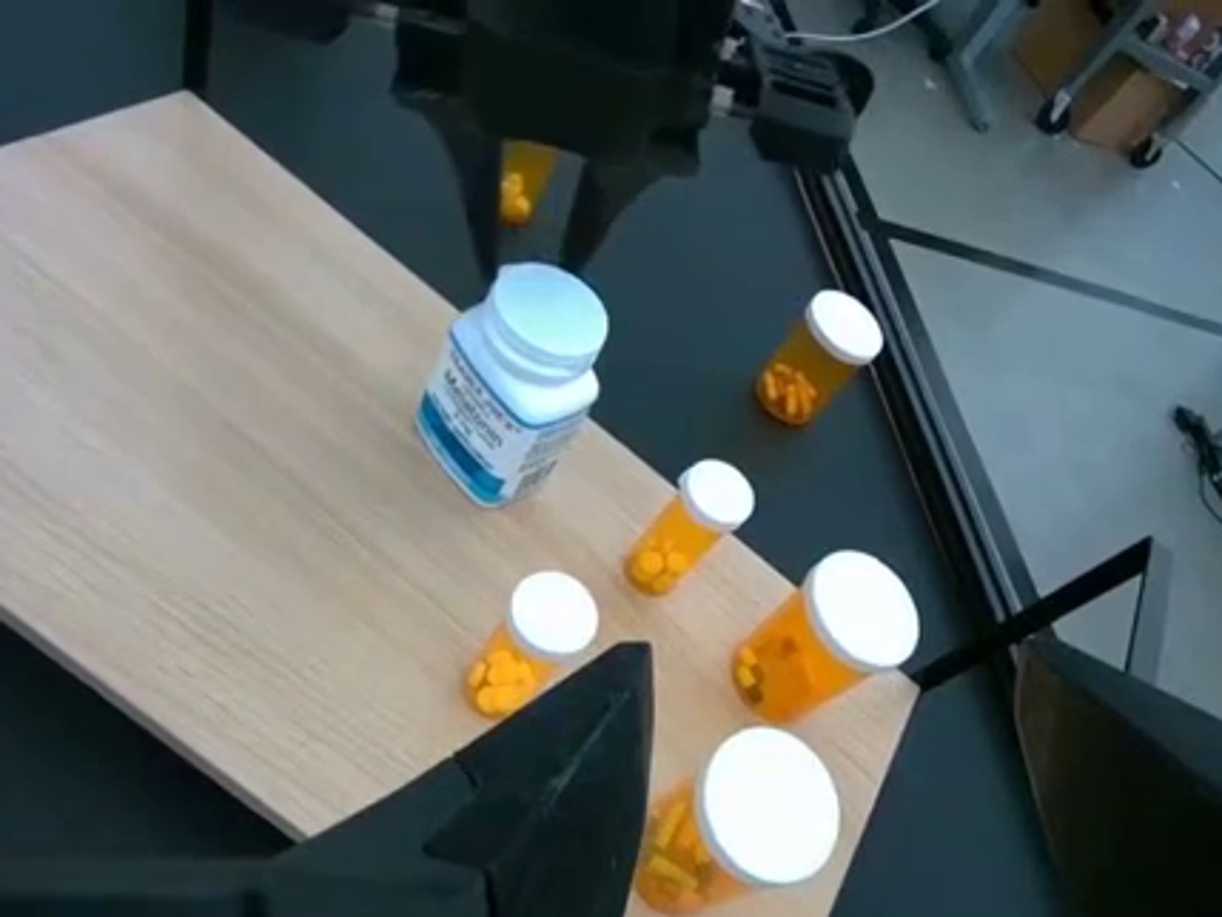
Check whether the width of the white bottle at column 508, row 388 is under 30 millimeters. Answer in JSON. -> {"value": false}
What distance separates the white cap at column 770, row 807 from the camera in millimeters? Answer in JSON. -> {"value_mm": 263}
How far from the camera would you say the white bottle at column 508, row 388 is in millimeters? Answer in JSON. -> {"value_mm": 296}
